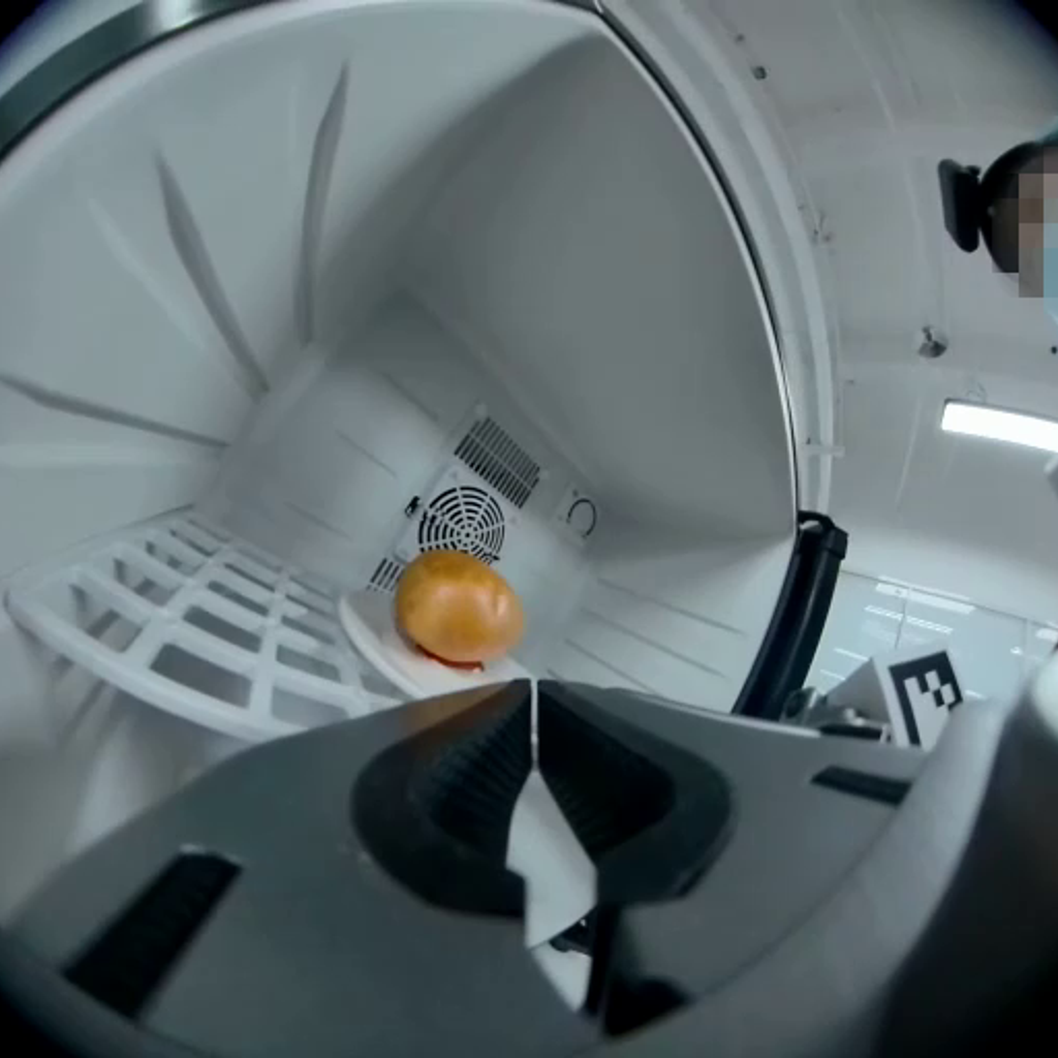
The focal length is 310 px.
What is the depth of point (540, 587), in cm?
33.7
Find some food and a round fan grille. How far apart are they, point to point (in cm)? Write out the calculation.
Food: at (459, 612), depth ~ 14.9 cm
Round fan grille: at (463, 519), depth ~ 26.2 cm
Offset in the image plane ~ 5.5 cm
Depth offset = 26.2 - 14.9 = 11.3 cm
Straight-line distance = sqrt(offset in the image plane**2 + depth offset**2) = sqrt(5.5**2 + 11.3**2) = 12.6 cm
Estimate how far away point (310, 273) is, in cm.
8.9
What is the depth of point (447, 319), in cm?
21.6
